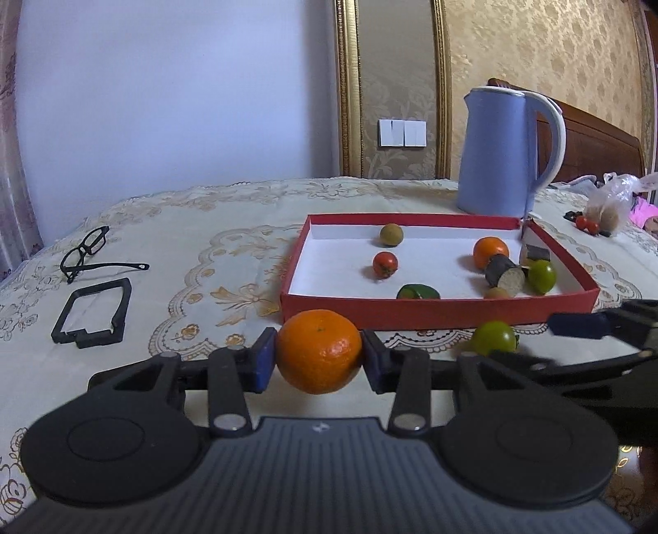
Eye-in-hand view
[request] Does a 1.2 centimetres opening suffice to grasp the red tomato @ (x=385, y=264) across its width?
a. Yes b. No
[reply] b.
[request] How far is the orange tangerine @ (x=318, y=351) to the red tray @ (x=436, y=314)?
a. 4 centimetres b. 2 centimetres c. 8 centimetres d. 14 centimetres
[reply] d.
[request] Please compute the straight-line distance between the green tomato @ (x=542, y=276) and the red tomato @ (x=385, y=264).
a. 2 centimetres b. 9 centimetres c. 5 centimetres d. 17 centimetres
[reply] d.
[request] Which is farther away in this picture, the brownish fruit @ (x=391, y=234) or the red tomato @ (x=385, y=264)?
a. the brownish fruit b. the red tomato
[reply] a.
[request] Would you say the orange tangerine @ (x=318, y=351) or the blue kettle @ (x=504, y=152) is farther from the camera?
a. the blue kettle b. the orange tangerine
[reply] a.
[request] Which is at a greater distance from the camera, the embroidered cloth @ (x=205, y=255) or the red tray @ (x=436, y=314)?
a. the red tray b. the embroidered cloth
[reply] b.
